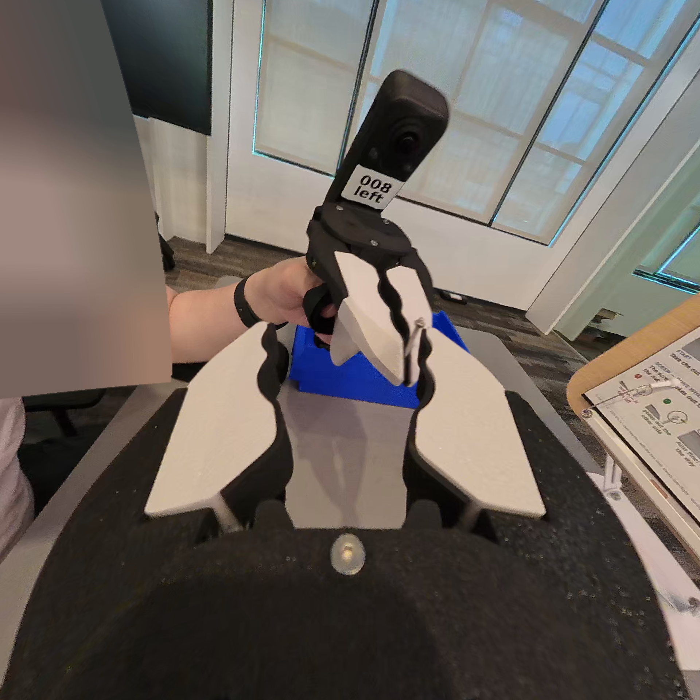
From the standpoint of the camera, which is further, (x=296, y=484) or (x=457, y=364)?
(x=296, y=484)

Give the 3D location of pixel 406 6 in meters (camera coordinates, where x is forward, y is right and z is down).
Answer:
(2.011, 0.388, -2.350)

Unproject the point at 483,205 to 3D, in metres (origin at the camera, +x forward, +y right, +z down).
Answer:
(2.798, 1.273, -1.374)

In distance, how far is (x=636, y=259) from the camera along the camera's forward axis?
2729 mm

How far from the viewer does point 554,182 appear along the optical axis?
2707 mm

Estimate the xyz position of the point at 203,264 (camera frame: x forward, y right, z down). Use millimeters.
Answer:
(2285, -1142, -665)

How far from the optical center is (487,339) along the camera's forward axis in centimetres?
81.8

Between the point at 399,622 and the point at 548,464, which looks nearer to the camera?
the point at 399,622

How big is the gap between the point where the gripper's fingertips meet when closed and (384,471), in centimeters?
31.3

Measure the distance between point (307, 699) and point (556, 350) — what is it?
3.47m

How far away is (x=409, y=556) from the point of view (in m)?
0.05

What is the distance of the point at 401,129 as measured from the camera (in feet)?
0.58

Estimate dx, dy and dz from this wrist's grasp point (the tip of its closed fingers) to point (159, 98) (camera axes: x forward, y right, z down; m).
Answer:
(1.039, -0.766, -1.003)

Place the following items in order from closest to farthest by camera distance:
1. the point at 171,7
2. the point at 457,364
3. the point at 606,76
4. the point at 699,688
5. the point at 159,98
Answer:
the point at 457,364 → the point at 699,688 → the point at 171,7 → the point at 159,98 → the point at 606,76

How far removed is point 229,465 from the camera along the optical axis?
6.6cm

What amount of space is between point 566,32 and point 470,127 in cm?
79.9

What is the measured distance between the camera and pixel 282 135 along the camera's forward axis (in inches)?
93.24

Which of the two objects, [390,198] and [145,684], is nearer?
[145,684]

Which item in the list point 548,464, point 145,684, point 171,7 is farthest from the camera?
point 171,7

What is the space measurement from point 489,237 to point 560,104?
1067 mm

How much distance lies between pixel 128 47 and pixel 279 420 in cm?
172.6

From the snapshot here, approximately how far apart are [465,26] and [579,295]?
2527 millimetres

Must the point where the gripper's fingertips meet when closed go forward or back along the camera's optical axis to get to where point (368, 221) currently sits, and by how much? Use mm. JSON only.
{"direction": "forward", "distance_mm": 81}

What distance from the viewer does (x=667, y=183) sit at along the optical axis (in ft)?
7.61

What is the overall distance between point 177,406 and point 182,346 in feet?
1.12

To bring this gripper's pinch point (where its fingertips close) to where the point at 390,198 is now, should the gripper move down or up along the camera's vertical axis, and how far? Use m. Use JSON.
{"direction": "up", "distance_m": 0.106}

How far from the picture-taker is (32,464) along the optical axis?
420mm
